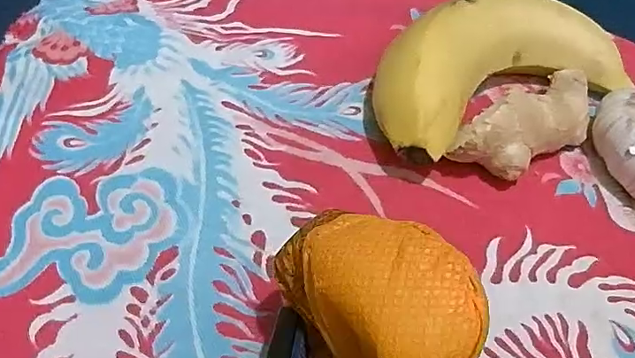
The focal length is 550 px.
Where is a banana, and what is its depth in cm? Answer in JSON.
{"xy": [431, 70], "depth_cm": 18.4}
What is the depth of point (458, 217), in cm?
18.3
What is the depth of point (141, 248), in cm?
15.1
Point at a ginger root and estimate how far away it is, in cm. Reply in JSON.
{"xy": [524, 126], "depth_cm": 19.0}
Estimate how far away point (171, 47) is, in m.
0.21
